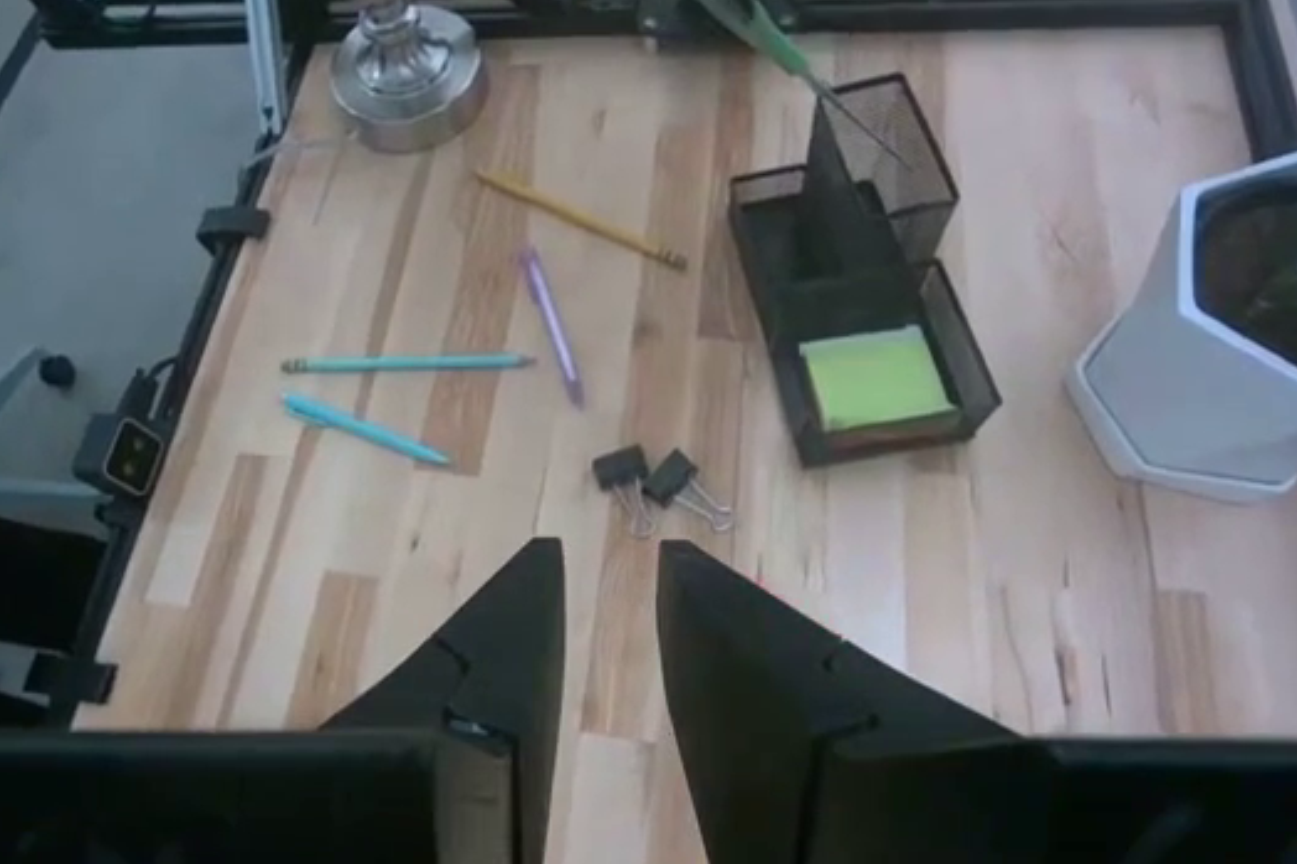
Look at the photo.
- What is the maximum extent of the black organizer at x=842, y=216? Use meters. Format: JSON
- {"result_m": 0.215}
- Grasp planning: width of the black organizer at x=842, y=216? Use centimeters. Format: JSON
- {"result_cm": 10.7}
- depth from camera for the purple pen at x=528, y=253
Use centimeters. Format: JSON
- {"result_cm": 59.8}
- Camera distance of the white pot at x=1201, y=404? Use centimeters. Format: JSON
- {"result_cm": 38.6}
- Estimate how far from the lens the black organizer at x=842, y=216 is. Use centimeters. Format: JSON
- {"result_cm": 49.8}
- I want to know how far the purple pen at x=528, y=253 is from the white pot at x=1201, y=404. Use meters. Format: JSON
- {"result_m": 0.409}
